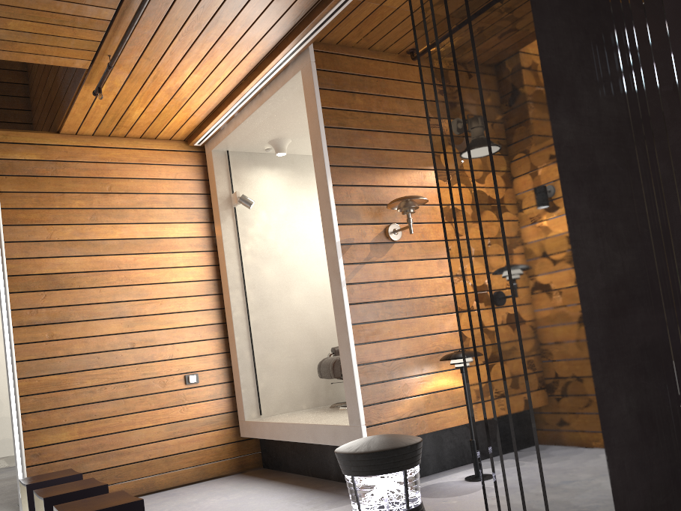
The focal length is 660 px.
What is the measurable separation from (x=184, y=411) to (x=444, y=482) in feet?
8.04

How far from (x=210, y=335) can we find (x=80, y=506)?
2.80m

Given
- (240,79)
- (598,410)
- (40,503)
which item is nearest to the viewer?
(598,410)

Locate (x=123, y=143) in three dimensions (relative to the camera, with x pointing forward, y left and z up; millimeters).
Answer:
(5886, 1889, 973)

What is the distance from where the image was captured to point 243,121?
550 centimetres

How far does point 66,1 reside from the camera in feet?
12.3

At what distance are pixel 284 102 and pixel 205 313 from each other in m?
2.02

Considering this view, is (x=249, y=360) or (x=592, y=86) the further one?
(x=249, y=360)

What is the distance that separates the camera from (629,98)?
2.15 meters

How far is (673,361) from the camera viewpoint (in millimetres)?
2023

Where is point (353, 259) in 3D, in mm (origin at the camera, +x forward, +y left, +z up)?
(4429, -85, -29)

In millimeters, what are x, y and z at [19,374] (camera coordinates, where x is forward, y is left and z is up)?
(5091, 2465, -914)

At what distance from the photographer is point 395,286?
4.57 meters

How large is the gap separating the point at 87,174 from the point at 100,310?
1.15m

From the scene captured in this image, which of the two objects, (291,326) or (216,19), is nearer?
(216,19)

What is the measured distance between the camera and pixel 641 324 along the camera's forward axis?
197 centimetres

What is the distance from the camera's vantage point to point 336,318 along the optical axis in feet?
14.5

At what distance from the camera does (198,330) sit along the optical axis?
5899 mm

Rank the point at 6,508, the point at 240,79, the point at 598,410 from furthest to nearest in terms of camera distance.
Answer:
the point at 6,508, the point at 240,79, the point at 598,410

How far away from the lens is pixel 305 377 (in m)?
6.16

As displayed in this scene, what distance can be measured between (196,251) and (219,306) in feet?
1.79

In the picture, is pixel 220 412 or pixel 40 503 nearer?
pixel 40 503

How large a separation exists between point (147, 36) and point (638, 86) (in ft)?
10.2
